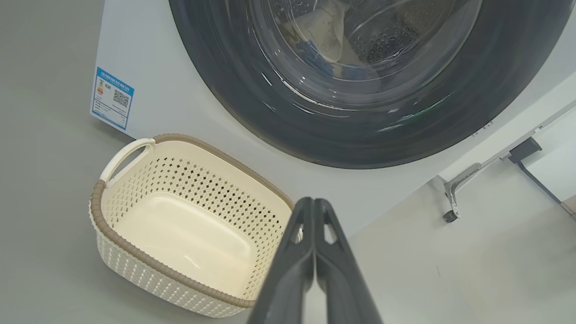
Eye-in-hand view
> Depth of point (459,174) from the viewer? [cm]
117.1
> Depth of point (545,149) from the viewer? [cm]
235.5
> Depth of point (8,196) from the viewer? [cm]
36.6
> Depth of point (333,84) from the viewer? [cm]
42.6
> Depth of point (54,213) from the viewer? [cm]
39.2
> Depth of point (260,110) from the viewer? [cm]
41.7
